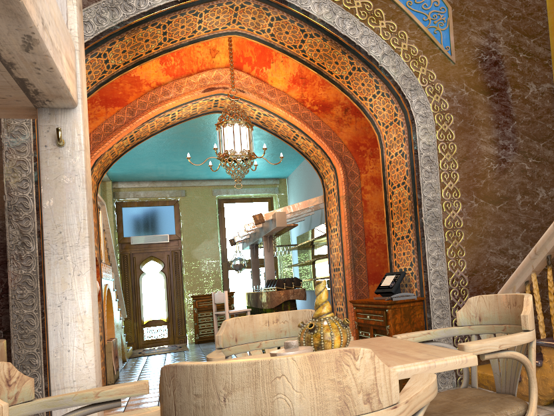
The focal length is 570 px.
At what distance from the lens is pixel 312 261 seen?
1298cm

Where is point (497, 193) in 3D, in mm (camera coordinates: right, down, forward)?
(2591, -202, 6466)

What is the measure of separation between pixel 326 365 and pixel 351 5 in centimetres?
580

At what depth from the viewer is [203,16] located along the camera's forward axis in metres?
6.65

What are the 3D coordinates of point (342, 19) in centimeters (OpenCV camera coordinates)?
(67, -204, 633)

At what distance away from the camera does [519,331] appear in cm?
270

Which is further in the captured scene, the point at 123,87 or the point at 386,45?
the point at 123,87

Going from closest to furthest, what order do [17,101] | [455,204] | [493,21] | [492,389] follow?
[17,101] < [492,389] < [455,204] < [493,21]

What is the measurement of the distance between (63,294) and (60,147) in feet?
2.73

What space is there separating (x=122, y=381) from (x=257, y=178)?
26.1 ft

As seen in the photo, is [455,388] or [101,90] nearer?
[455,388]

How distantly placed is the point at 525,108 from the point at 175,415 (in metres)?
6.39

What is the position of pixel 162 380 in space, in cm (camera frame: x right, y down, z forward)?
(-28, 44, 156)

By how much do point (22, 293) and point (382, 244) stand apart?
18.0ft

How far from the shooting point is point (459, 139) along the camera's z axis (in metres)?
6.47

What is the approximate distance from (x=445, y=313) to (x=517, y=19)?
383cm

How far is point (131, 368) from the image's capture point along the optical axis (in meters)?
12.1

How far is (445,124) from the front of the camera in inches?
254

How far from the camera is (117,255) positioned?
16573mm

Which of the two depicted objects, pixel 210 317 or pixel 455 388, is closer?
pixel 455 388

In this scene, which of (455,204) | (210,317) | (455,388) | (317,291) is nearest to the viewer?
(317,291)

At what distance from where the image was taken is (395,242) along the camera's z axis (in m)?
7.01

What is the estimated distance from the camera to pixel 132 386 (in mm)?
2443
